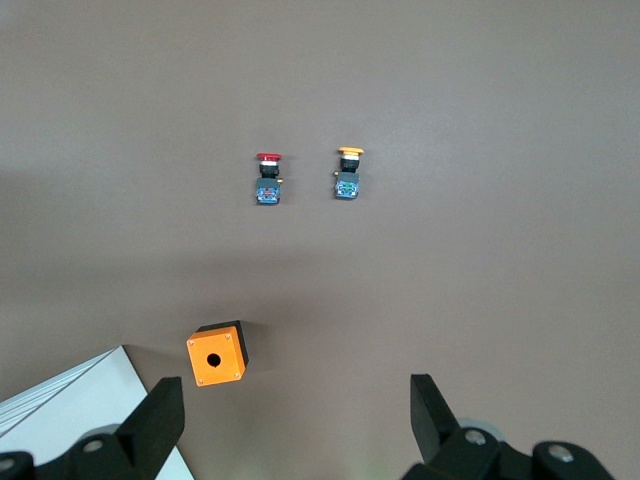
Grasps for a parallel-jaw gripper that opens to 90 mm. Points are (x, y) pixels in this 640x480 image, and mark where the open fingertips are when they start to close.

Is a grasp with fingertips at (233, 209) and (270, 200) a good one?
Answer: No

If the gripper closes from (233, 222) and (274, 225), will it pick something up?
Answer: No

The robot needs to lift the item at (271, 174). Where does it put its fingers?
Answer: [[252, 178], [287, 180]]

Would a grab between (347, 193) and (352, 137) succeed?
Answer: No

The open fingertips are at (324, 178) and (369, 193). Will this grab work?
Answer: Yes

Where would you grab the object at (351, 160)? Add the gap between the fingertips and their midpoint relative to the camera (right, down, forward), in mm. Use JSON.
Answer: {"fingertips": [[331, 171], [364, 175]], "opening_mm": 52, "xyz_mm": [41, -108, 615]}

